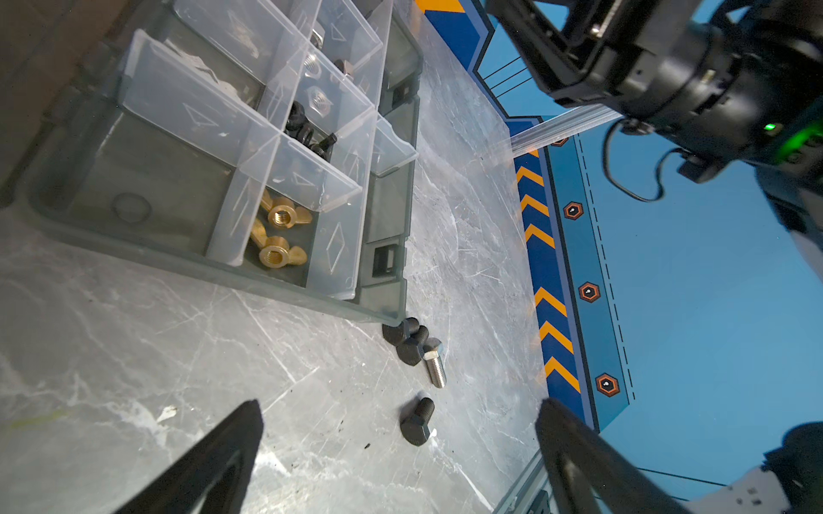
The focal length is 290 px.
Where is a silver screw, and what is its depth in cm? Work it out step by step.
Pixel: (432, 359)
Opposite edges: (430, 338), (437, 387)
Size in pixels = sqrt((437 - 430)**2 + (387 - 338)**2) = 49 px
Real size ~ 5.5 cm
Distance = focal length * real size / size in pixels = 290 * 5.5 / 49 = 32.6 cm
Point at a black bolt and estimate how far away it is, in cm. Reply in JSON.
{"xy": [416, 423], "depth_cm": 26.7}
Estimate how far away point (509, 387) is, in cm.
48.7
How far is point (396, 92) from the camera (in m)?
0.34
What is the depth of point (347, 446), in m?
0.23
